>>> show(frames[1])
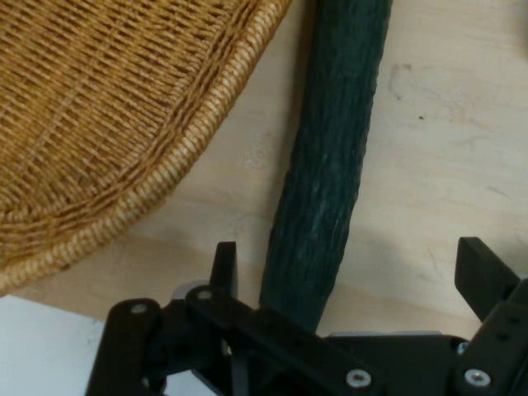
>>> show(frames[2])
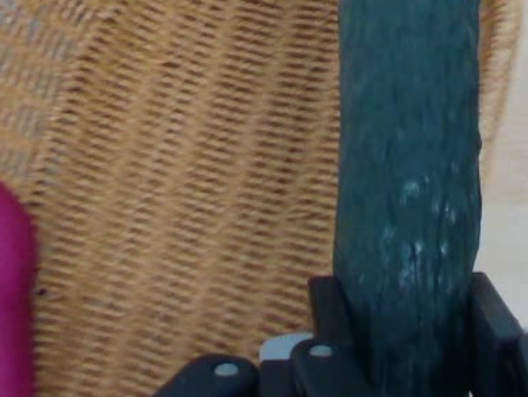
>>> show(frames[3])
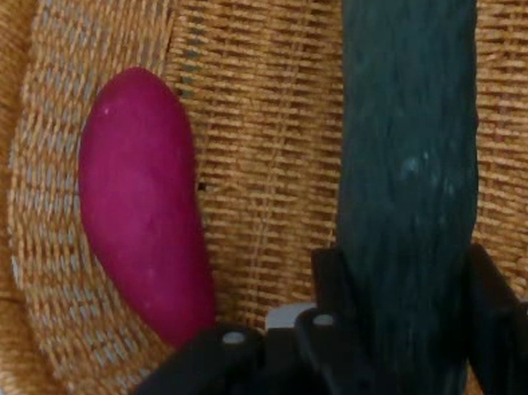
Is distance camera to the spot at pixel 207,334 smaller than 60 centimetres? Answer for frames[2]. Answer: yes
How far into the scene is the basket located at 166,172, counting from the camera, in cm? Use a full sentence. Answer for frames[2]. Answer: The picture puts the basket located at 166,172 at a depth of 39.6 centimetres.
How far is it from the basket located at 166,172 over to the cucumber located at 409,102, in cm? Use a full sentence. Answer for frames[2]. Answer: The real-world distance between the basket located at 166,172 and the cucumber located at 409,102 is approximately 23.6 centimetres.
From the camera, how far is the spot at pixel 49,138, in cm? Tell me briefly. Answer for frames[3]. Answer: The spot at pixel 49,138 sits 33.7 centimetres from the camera.
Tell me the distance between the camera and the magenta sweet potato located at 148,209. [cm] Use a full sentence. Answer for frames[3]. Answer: The distance between the lens and the magenta sweet potato located at 148,209 is 31.3 centimetres.
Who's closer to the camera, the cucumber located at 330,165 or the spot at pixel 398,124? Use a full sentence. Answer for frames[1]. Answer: Of the cucumber located at 330,165 and the spot at pixel 398,124, the lower depth value goes to the cucumber located at 330,165.
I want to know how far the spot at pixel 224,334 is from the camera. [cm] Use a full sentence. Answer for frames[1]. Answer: Looking through the camera, the spot at pixel 224,334 is about 12.2 centimetres away.
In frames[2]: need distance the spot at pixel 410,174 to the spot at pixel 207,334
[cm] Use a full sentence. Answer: The segment joining the spot at pixel 410,174 and the spot at pixel 207,334 has a length of 21.2 centimetres.
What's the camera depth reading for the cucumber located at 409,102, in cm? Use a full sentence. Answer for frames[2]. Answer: From the lens, the cucumber located at 409,102 is about 17.3 centimetres away.
